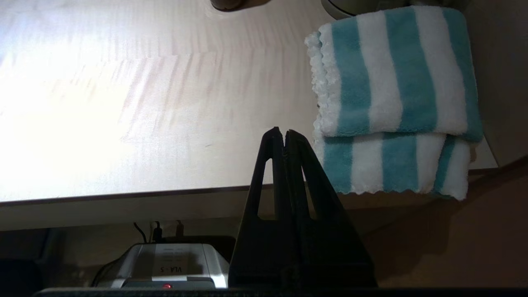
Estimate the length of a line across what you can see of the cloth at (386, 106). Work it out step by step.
True span ≈ 15.4 cm
Edges: (318, 112), (477, 99)
Span in the image = √((477 − 318)² + (112 − 99)²) = 160 px
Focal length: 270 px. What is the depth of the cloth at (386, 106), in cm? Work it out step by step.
Depth = focal length × true span ÷ span in the image = 270 × 15.4 ÷ 160 = 26.0 cm
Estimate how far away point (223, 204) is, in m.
0.346
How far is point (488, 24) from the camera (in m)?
0.278
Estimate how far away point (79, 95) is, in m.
0.361
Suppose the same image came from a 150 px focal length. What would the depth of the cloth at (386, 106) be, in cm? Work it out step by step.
Depth = focal length × true span ÷ span in the image = 150 × 15.4 ÷ 160 = 14.4 cm
